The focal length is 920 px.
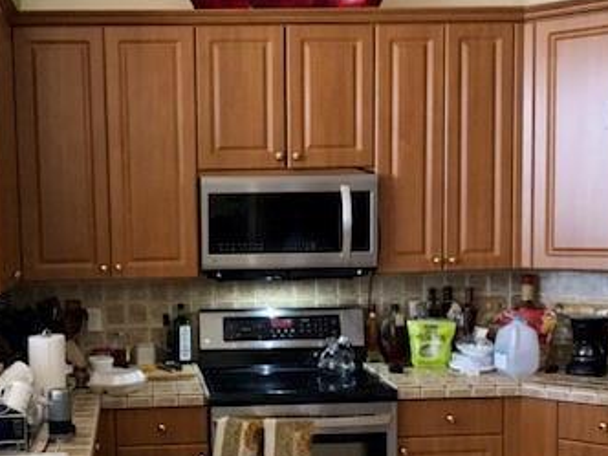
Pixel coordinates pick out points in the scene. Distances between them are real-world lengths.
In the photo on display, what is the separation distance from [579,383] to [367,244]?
0.94m

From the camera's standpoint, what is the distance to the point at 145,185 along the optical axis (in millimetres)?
3624

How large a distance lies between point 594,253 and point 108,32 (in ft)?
6.75

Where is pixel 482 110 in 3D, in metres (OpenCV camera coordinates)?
(0.70, -0.46, 3.83)

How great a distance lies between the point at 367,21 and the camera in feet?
12.3

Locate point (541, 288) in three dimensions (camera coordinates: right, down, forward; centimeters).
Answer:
(102, 27, 415)

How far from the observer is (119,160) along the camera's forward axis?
361cm

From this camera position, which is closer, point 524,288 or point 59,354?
point 59,354

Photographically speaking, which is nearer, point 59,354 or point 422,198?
point 59,354

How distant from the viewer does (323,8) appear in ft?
12.3

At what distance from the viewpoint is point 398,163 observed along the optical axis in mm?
3781

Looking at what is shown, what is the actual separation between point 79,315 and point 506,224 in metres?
1.78

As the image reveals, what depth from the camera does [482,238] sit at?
385 cm

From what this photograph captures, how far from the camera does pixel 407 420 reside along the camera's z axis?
347 centimetres

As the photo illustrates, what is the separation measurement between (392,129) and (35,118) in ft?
4.63

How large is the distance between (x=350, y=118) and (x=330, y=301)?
805mm

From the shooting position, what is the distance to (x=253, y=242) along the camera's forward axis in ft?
11.9

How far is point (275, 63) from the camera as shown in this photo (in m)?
3.69

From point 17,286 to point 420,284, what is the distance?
1.75 m

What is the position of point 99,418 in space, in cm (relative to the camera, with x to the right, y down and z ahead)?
(-72, 68, 317)
